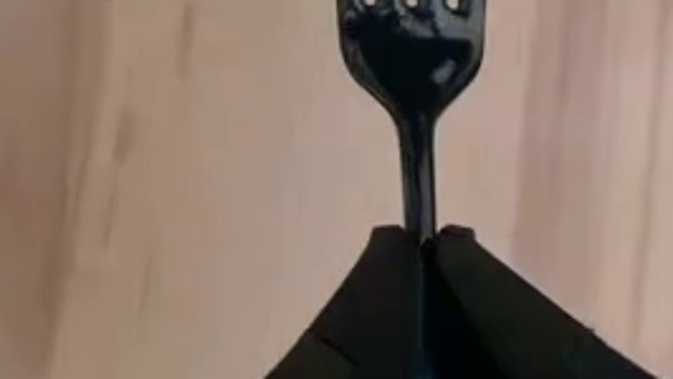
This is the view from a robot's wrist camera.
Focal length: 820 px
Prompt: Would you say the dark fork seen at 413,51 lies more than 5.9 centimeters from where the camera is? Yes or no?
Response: yes

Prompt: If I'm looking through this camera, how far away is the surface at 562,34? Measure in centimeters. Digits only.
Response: 21

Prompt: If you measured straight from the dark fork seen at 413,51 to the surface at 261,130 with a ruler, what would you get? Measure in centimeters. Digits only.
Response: 6

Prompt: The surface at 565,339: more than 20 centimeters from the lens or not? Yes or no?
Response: no

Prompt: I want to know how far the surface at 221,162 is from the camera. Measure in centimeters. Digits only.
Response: 17

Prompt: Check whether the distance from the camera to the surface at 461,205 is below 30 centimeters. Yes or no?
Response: yes

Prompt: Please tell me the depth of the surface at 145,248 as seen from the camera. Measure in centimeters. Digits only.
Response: 16

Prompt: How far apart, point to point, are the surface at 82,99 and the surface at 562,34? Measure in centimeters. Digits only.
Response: 12

